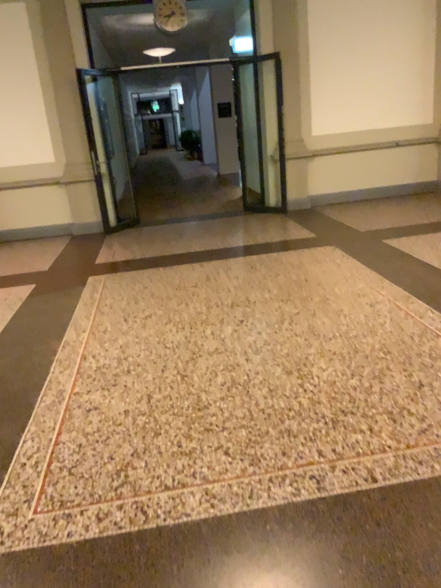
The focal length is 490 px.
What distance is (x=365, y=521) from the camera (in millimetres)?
1803

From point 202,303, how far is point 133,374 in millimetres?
1208

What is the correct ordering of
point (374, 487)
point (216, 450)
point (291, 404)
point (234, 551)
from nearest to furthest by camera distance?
1. point (234, 551)
2. point (374, 487)
3. point (216, 450)
4. point (291, 404)

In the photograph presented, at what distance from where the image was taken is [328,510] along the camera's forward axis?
187cm

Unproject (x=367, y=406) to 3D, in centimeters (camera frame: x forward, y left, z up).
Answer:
(249, -75, -60)

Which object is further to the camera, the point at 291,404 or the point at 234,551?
the point at 291,404

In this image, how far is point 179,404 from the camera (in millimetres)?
2680

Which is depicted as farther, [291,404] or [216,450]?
[291,404]

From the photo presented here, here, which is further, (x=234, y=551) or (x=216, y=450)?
(x=216, y=450)

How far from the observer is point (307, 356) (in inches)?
121

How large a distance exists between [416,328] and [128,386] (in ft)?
6.34

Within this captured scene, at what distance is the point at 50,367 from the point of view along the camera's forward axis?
3281mm

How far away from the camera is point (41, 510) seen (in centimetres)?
201

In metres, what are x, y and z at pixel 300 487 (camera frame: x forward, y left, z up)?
(2.00, -0.33, -0.81)

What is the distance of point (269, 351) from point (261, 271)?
5.64ft

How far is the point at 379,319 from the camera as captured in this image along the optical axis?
352 cm

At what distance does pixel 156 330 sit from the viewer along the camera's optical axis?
3.68 metres

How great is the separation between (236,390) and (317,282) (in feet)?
6.30

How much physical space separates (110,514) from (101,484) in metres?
0.19

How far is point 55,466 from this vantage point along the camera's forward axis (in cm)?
227

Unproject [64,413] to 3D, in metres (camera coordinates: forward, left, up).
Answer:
(2.70, 0.85, -0.69)

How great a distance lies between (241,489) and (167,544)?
377 millimetres

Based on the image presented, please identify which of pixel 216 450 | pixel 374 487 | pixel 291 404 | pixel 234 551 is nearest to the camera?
pixel 234 551
